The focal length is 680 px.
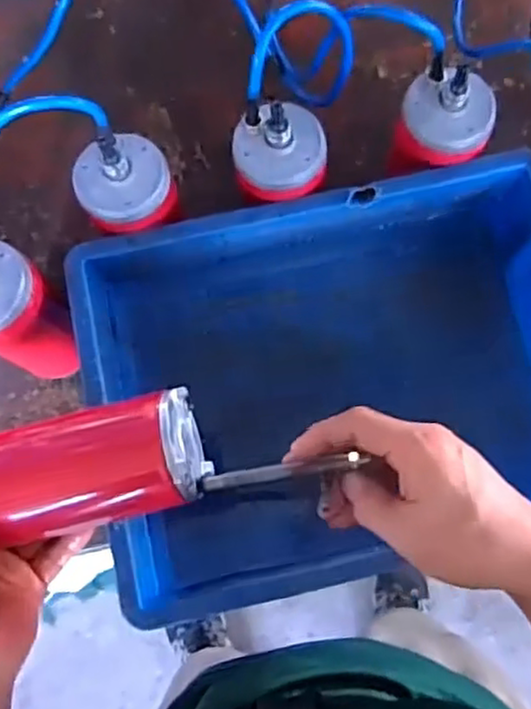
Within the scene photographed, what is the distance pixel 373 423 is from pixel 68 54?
59.1 centimetres

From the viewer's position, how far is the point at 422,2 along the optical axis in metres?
0.758

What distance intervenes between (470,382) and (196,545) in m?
0.289

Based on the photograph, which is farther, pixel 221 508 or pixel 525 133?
pixel 525 133

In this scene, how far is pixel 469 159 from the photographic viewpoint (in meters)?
0.555

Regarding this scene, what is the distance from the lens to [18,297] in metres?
0.522

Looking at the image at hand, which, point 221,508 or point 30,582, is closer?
point 30,582

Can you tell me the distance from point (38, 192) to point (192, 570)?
41.8 centimetres

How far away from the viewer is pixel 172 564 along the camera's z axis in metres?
0.605

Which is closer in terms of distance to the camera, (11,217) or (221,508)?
(221,508)

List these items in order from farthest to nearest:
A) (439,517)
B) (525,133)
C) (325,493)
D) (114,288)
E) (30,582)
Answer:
(525,133) > (114,288) > (30,582) > (325,493) > (439,517)

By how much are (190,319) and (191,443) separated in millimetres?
181

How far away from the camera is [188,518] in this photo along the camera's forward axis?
61.7 cm

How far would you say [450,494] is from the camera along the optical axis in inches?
14.74

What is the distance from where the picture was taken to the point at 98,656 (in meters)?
1.342

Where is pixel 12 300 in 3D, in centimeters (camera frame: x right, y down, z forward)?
(-19.0, -4.1, 52.4)

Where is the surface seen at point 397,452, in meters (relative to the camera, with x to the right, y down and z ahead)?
(0.077, 0.057, 0.393)

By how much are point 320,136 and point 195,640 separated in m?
1.051

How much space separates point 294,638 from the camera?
52.42 inches

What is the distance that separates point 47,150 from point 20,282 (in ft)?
0.909

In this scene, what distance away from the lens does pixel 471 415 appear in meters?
0.618

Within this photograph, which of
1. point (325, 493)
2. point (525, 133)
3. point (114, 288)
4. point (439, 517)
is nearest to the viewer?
point (439, 517)

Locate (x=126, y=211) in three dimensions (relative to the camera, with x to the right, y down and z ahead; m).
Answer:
(-0.108, -0.112, 0.536)
